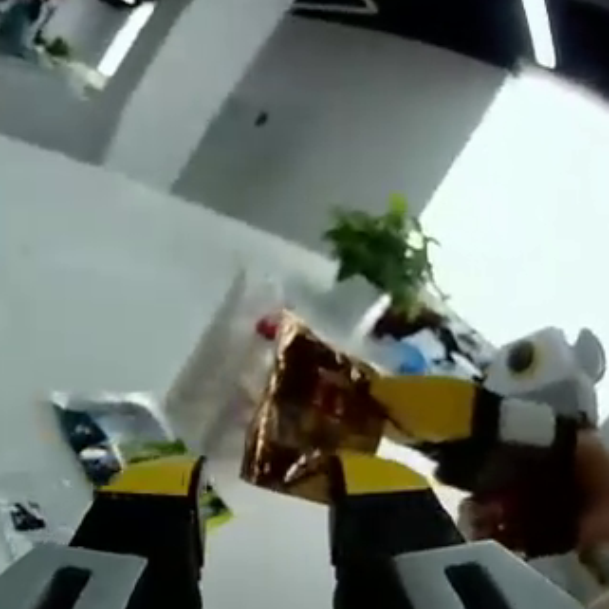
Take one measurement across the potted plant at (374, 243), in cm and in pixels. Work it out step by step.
True size ≈ 36.5 cm
Edge pixels: (348, 208), (422, 309)
Apparent size = sqrt((422 - 348)^2 + (309 - 208)^2) = 125 px
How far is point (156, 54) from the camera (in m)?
2.29
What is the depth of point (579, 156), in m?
1.79
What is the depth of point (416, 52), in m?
2.48
